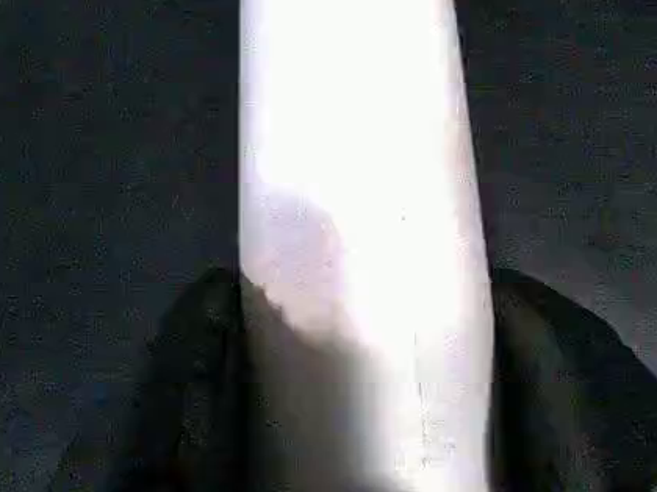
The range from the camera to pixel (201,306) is 3.5 inches.
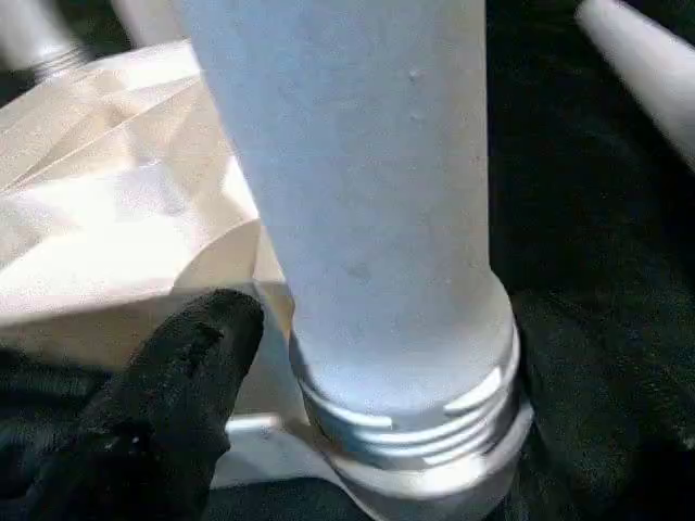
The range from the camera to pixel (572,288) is 7.1 inches.
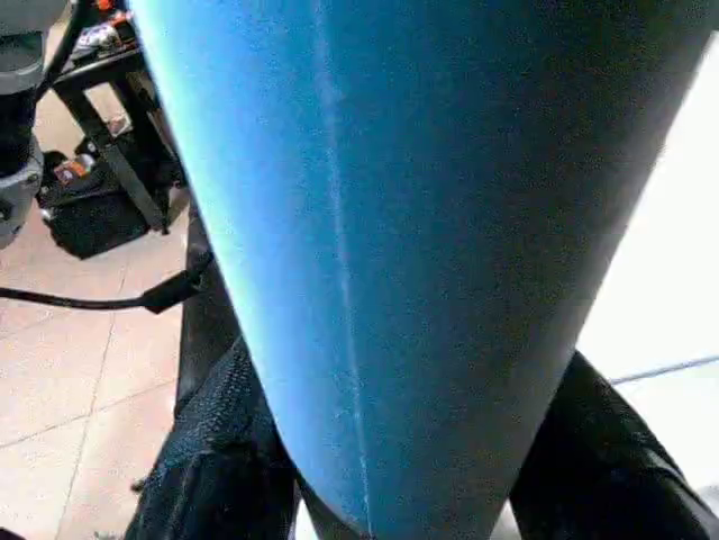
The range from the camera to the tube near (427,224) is 1.5 inches.
